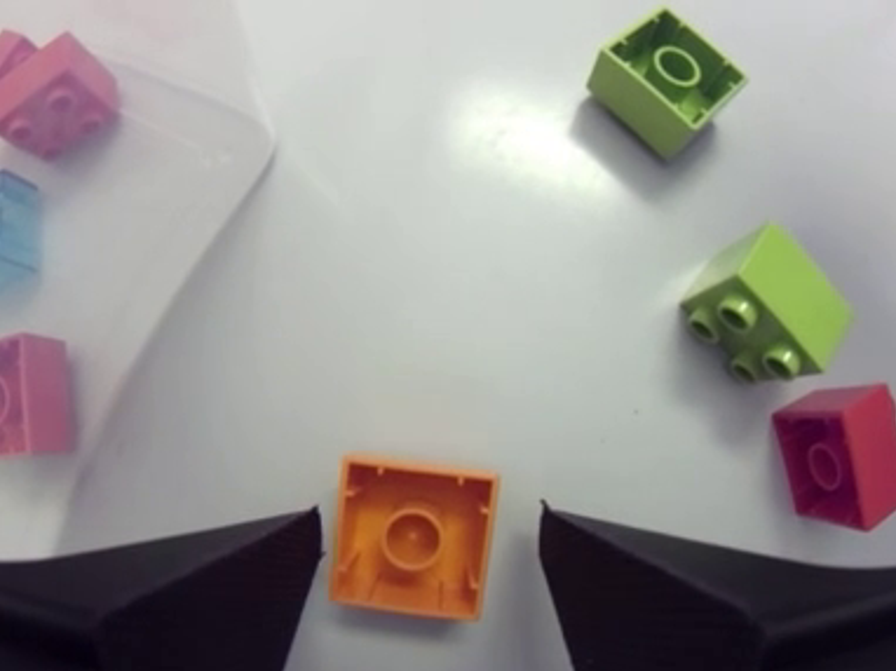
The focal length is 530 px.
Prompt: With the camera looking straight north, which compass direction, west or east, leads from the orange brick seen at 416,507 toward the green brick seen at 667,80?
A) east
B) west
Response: A)

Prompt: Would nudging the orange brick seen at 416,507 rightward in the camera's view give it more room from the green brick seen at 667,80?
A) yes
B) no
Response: B)

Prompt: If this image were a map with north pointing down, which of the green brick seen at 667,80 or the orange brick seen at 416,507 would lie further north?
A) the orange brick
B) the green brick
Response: A)

